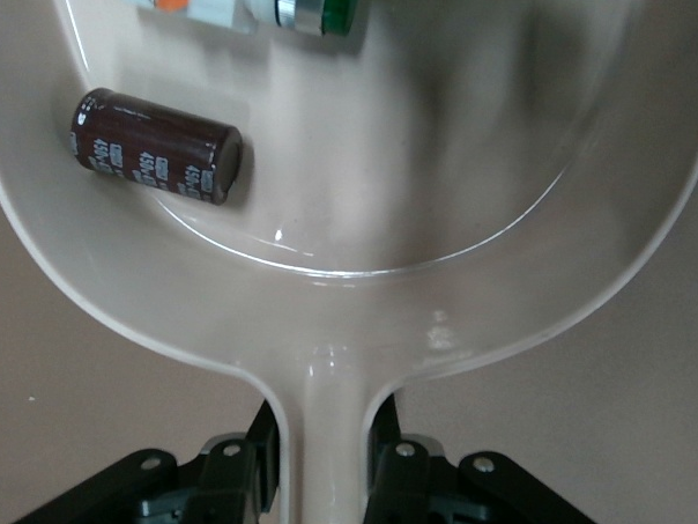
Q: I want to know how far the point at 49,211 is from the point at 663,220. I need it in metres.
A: 0.189
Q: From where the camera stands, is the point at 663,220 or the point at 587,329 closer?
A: point at 663,220
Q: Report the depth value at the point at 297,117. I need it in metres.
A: 0.179
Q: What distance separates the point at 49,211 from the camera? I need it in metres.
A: 0.145
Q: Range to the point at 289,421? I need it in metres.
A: 0.136
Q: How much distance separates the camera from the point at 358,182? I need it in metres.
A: 0.186
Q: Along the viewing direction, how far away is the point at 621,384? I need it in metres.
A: 0.201
